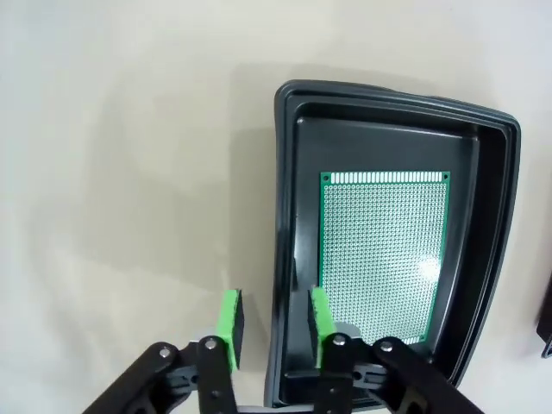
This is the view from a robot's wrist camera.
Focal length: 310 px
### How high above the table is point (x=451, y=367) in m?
around 0.023 meters

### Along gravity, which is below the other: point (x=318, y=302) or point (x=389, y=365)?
point (x=318, y=302)

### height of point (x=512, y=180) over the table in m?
around 0.028 meters

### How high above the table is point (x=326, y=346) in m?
around 0.075 meters

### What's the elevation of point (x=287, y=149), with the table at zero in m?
around 0.030 meters

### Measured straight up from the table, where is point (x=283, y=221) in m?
around 0.039 meters

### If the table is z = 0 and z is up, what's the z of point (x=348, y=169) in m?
around 0.000 meters

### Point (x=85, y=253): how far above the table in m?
around 0.000 meters

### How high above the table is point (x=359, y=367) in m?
around 0.085 meters

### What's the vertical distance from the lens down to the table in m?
around 0.163 meters

